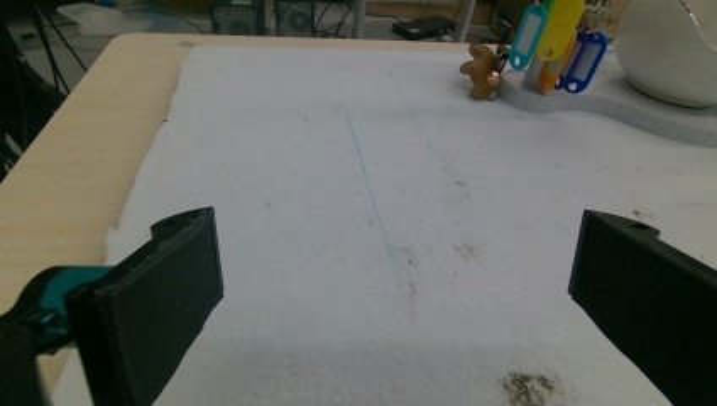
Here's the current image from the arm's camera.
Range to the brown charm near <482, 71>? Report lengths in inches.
Maybe 13 inches.

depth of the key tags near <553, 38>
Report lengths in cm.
Its depth is about 28 centimeters.

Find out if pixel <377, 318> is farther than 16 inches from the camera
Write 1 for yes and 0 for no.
0

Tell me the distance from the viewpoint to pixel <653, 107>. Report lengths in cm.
I'd say 32 centimeters.

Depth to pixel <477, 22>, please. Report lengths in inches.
It's 93 inches away.

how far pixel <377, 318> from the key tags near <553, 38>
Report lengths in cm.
~26 centimeters

